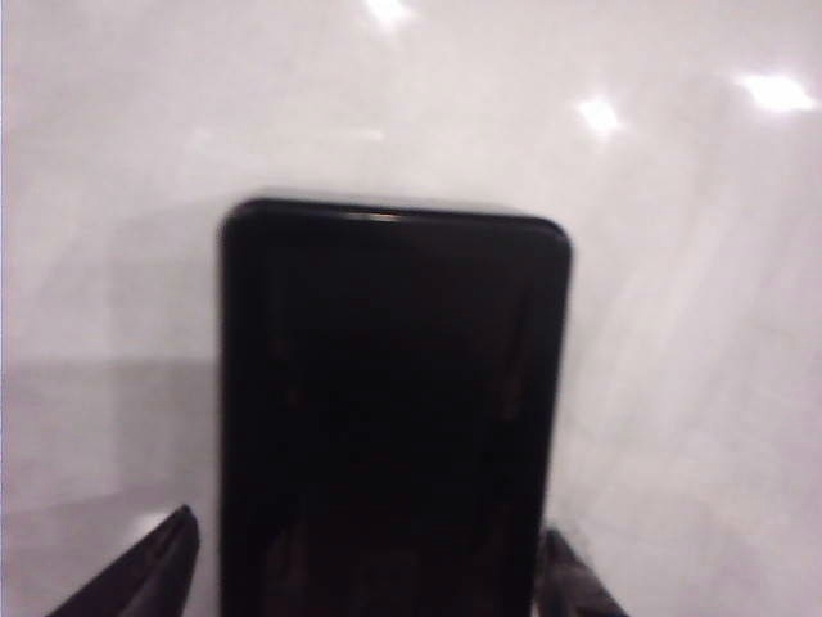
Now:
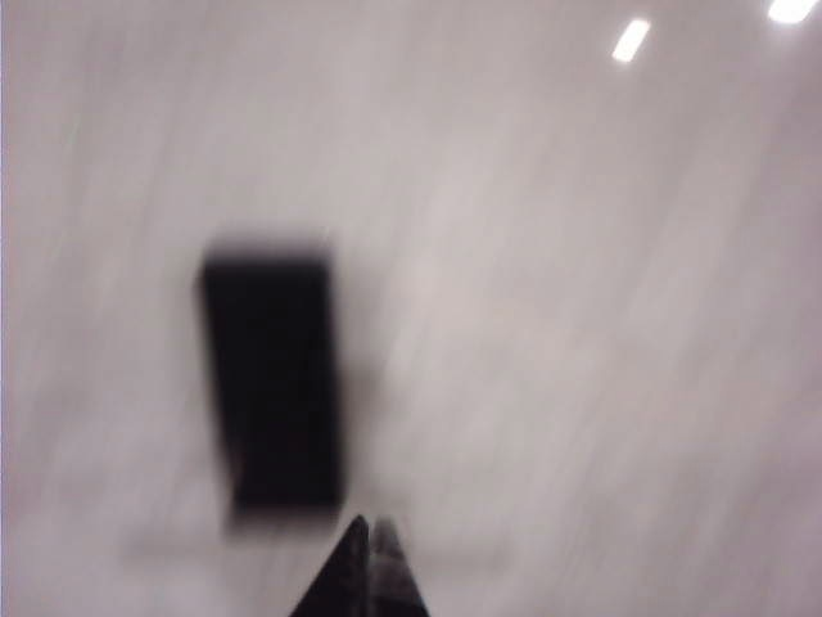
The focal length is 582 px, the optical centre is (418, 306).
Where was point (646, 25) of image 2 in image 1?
out of view
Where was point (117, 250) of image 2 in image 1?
[40, 161]
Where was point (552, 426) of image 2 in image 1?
out of view
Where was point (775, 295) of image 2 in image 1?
out of view
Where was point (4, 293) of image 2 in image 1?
out of view
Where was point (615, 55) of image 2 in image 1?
out of view
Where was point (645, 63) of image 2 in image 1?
out of view
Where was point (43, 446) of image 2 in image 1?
out of view
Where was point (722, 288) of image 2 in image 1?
out of view
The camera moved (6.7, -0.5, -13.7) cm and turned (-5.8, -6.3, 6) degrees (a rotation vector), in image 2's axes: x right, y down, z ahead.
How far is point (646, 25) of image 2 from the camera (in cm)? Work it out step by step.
Match in image 1: out of view, so can't triangulate
Estimated depth ≈ 22.8 cm
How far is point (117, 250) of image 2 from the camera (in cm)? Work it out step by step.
Match in image 1: (40, 161)
Lens distortion: small
With the camera's turn undone = (40, 161) rotated by (5.8, 6.3, -6) degrees = (102, 144)
Parallax in y = 144 - 250 = -106 px
Pixels from centre = 144 - 306 = -162 px
Depth = (focal length × move down - pixels from centre × move ahead) / parallax = (582 × (-0.5) - (-162) × (-13.7)) / (-106) = (-291 - 2219.4) / (-106) = -2510.4 / (-106) = 23.7 cm
